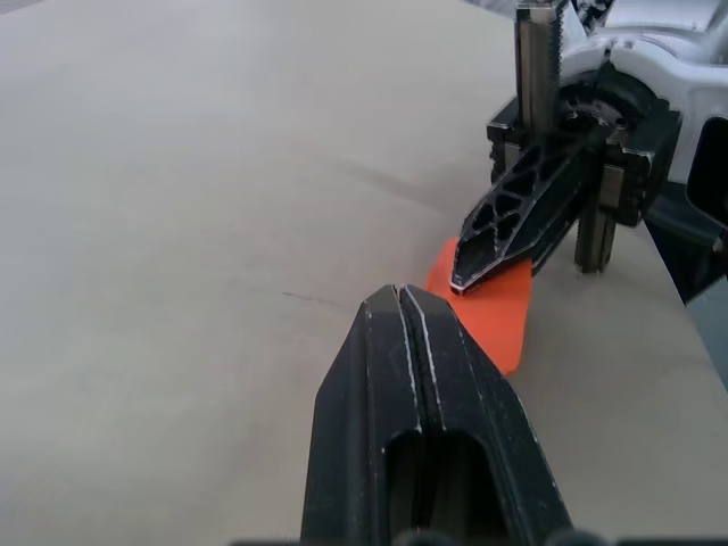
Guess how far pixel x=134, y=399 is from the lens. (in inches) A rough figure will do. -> 5
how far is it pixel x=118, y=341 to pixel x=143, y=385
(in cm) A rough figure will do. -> 2
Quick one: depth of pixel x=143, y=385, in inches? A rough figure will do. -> 5
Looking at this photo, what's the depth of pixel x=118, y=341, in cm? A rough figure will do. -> 14
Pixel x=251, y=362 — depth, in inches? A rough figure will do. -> 6
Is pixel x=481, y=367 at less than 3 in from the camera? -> Yes.
